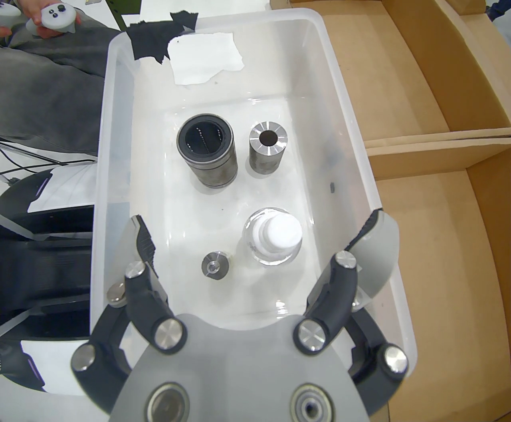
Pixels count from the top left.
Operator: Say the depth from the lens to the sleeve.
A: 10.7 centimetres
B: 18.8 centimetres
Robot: B
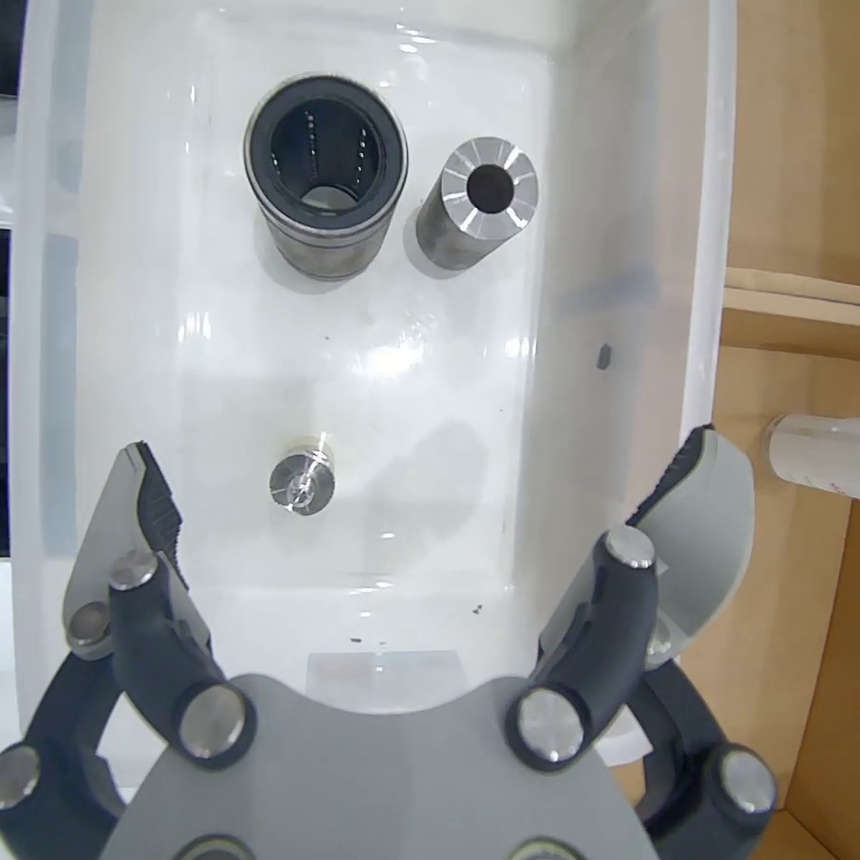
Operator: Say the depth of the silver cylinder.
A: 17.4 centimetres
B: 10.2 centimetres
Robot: A
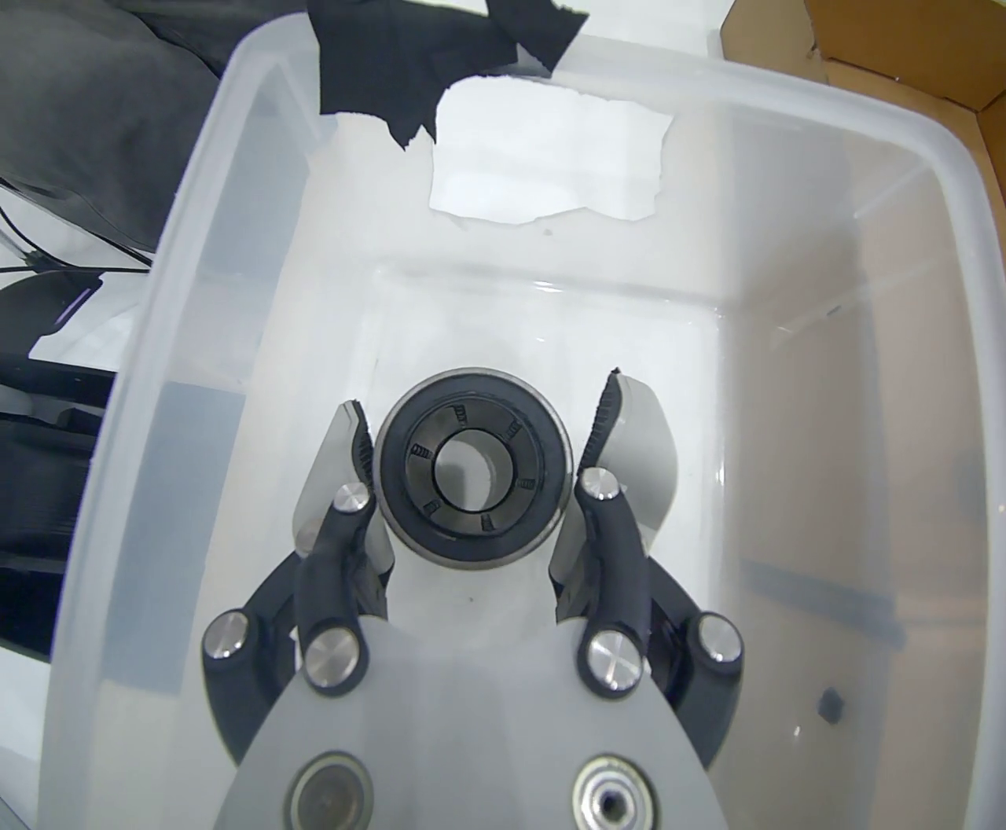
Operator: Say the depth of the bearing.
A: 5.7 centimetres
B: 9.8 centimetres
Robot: B
